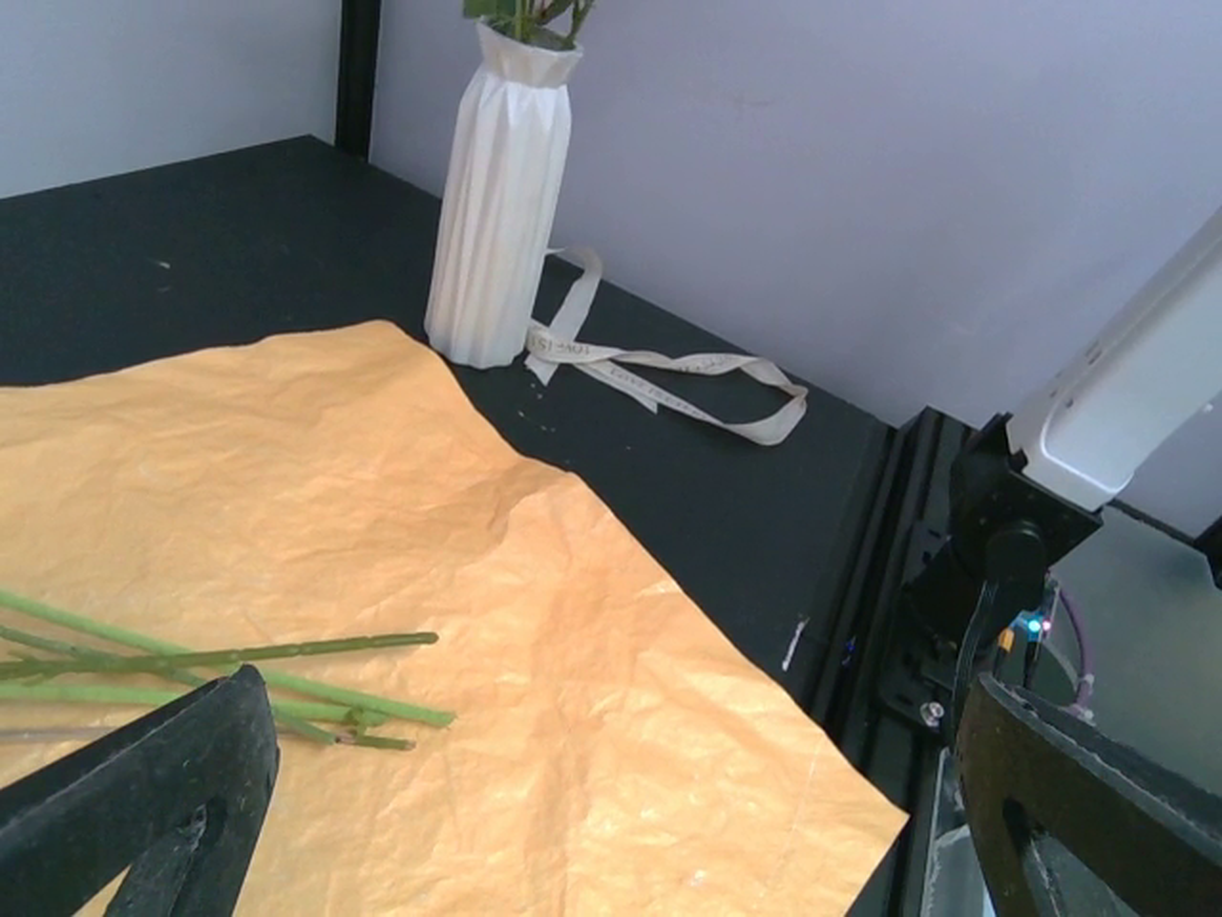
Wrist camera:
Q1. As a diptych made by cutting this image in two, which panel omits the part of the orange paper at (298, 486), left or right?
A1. right

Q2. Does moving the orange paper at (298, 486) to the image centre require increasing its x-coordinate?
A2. yes

